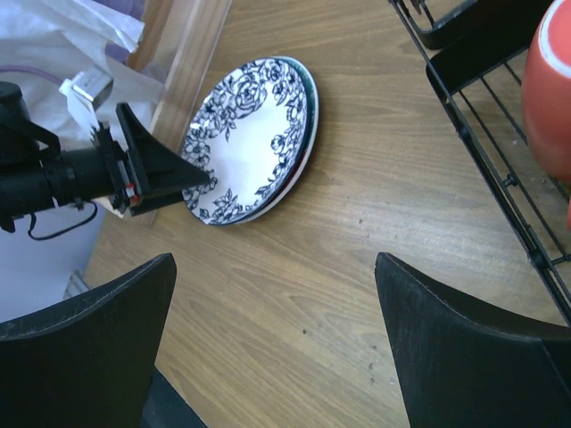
Question for the scene: gripper goes 400 mm ahead in its facing direction — is the patterned plate at (244, 137) still beyond it?
[A] Yes
[B] No
Answer: [B]
How far forward must the end effector still travel before its fingertips draw even with the orange mug?
[A] 38 mm
[B] 65 mm
Answer: [B]
The orange mug: left or right of the hand?
[A] right
[B] left
Answer: [A]
